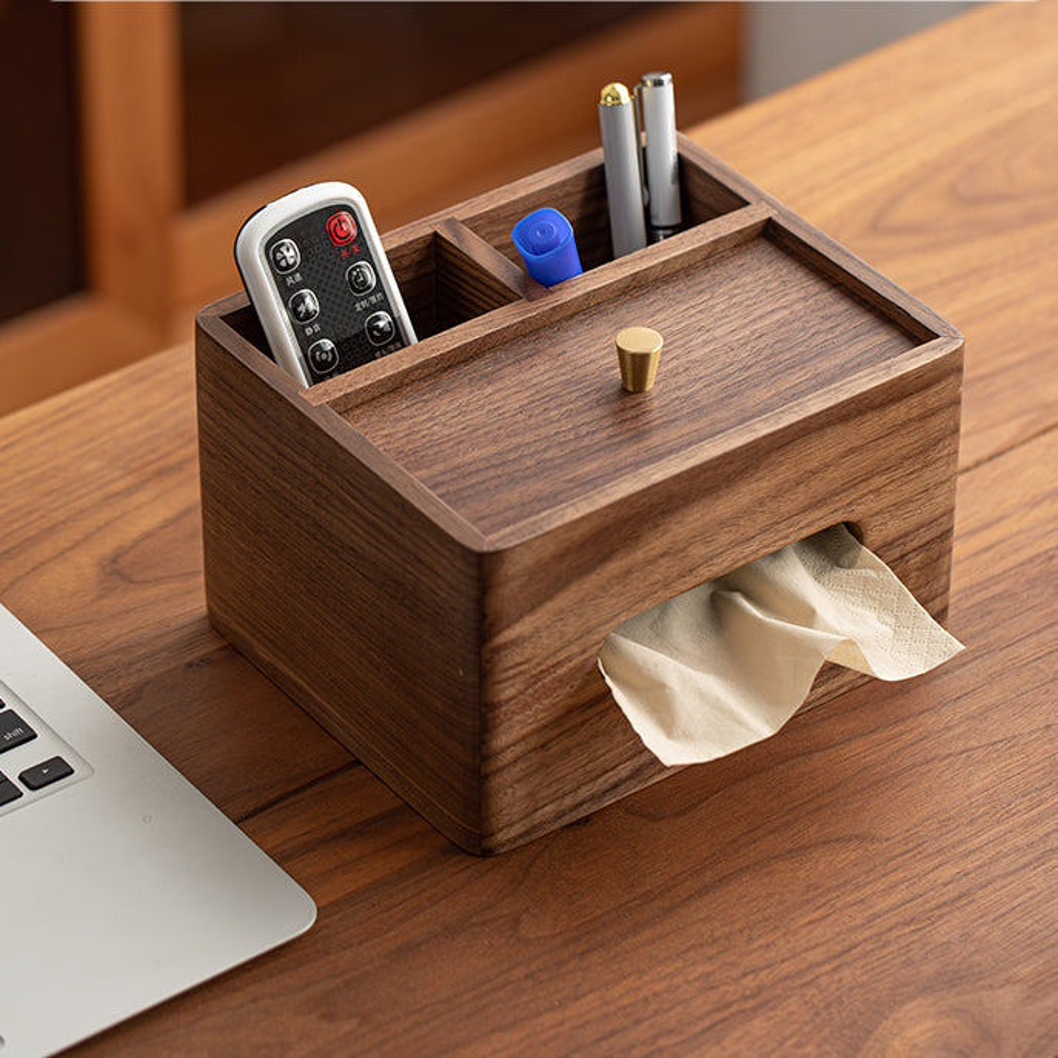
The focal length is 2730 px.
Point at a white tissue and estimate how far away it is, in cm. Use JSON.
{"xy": [763, 646], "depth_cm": 90.3}
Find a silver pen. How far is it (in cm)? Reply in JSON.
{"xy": [622, 170], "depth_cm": 98.1}
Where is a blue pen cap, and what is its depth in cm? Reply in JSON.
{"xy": [547, 247], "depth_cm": 93.2}
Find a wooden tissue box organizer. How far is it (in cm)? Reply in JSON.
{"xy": [561, 482], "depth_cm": 87.2}
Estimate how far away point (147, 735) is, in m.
0.953
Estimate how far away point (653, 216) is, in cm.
99.6
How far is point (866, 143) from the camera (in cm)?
124.2
